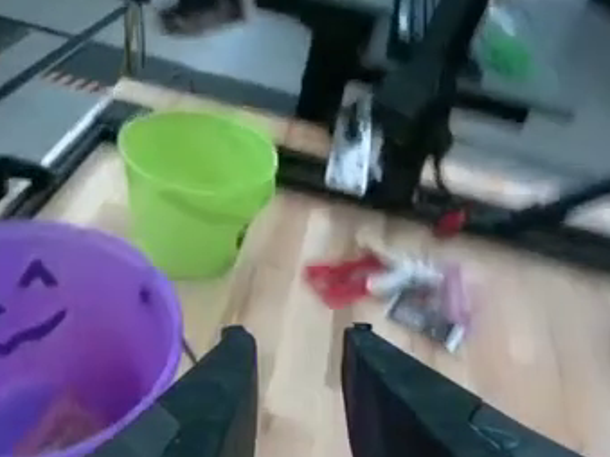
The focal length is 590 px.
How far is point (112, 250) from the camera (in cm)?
38.8
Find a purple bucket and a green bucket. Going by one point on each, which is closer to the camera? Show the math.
Purple bucket: pixel (17, 333), depth ≈ 42.5 cm
Green bucket: pixel (200, 157), depth ≈ 61.2 cm
Compare the depths: 42.5 < 61.2
Answer: purple bucket
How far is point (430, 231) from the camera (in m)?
0.70
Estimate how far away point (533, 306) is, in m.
0.62
